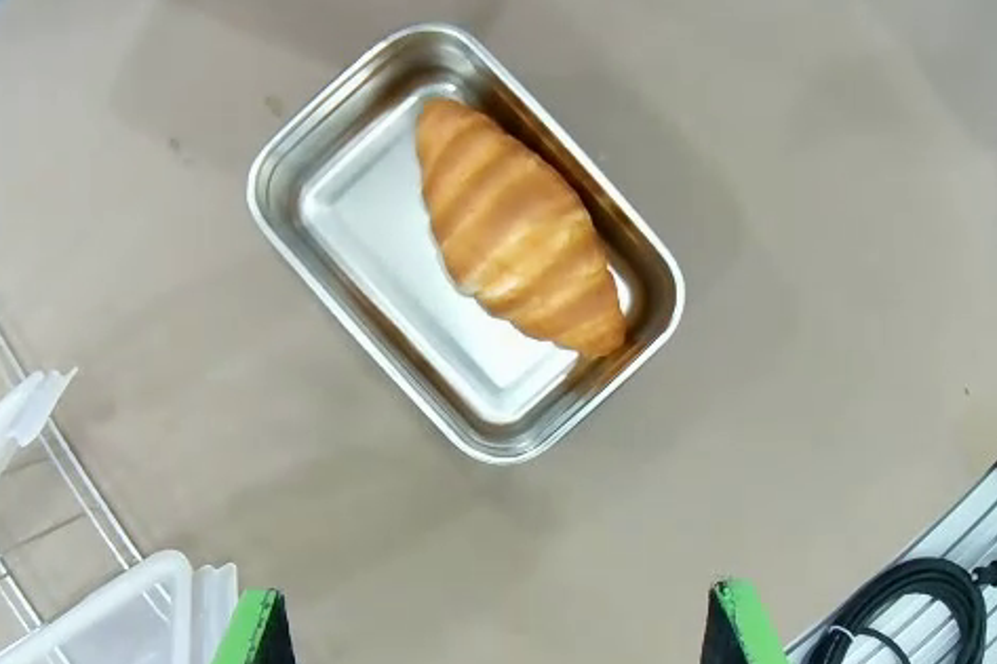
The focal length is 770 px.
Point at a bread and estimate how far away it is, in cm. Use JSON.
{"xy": [519, 241], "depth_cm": 33.5}
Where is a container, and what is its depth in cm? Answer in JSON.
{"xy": [336, 184], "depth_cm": 37.7}
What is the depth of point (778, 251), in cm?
37.8
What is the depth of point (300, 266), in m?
0.33
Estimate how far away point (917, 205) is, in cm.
37.4
